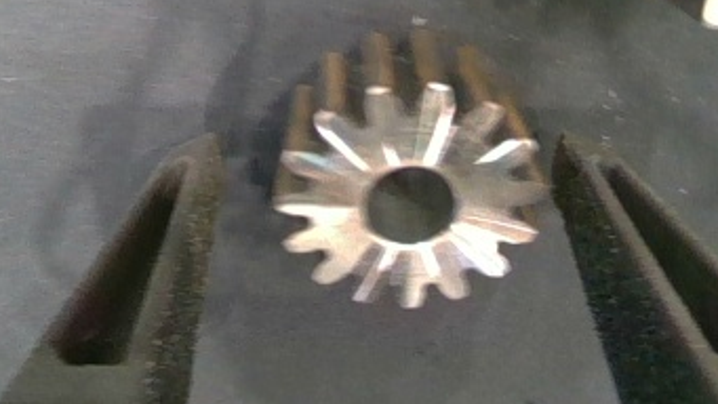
The Euclidean distance from the surface at (201, 259) to the small silver gear at pixel (409, 196) measures 0.035 metres.
The surface at (689, 78) lies at a distance from the surface at (428, 43) of about 0.047 metres.
Of the surface at (626, 333) and the surface at (356, 26), the one nearer the lens is the surface at (626, 333).
The small silver gear at pixel (409, 196) appears at a camera distance of 0.112 metres.
The surface at (201, 259) has a depth from the camera of 0.100 metres.
